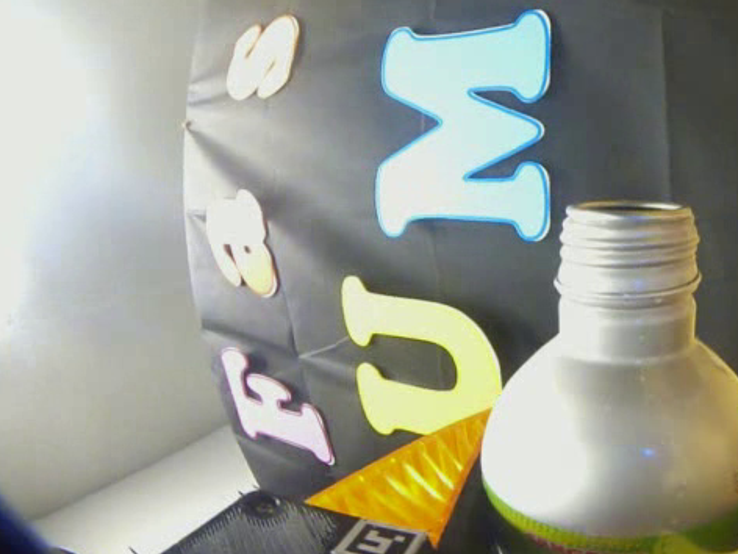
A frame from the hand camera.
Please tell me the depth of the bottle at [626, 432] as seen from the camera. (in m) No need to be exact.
approximately 0.08 m
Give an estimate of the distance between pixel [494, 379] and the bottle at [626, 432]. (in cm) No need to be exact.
approximately 68 cm
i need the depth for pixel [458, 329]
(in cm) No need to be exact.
approximately 76 cm
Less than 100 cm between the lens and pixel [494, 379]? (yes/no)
yes
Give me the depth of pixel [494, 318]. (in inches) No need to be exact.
approximately 28 in
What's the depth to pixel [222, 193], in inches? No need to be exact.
approximately 44 in
